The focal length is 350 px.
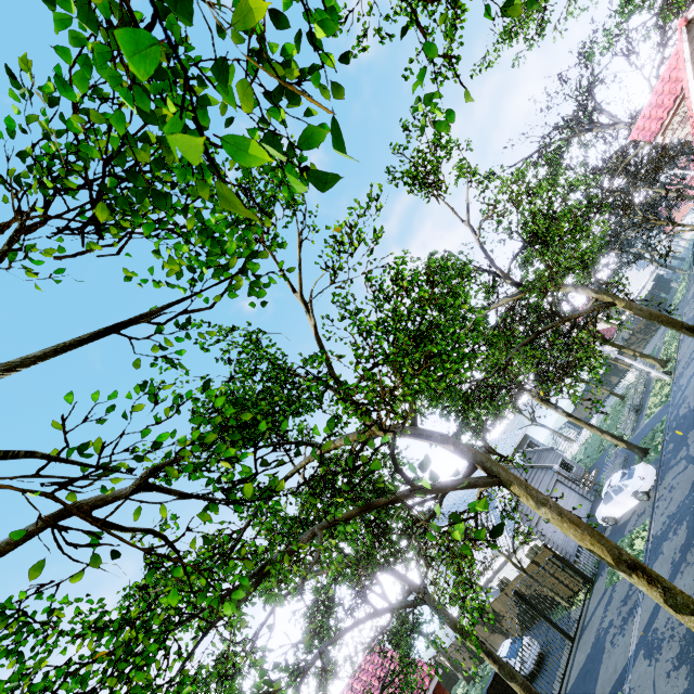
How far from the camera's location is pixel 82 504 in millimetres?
5328

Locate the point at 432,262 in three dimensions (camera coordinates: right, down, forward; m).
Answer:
(1.70, -1.68, 6.93)

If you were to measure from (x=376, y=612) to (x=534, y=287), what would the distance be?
14.6 metres

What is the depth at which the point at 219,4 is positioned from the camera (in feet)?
6.66

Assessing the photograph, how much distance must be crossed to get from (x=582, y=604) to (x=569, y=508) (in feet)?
24.7

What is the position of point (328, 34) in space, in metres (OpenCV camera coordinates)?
(-0.12, -1.91, 2.12)

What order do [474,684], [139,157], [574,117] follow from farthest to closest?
[574,117]
[474,684]
[139,157]

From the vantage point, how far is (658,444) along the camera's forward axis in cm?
2156

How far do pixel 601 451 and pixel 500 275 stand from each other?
2600cm

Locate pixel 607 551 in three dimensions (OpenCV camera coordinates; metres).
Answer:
(5.14, 4.03, 6.84)

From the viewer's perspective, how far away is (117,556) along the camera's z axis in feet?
8.79

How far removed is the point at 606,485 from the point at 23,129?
26.8 meters

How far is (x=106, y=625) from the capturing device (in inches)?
229

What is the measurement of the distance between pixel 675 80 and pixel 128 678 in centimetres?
2845

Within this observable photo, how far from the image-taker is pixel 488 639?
25891mm

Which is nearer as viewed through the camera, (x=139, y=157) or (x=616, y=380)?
(x=139, y=157)

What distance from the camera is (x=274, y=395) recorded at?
28.9ft

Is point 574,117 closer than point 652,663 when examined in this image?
No

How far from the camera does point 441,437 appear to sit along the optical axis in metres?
9.34

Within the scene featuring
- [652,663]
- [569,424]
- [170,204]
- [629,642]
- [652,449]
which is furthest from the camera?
[569,424]

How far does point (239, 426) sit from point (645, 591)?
9.03 meters

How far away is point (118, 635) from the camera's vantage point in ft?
18.3

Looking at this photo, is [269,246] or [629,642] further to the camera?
[629,642]
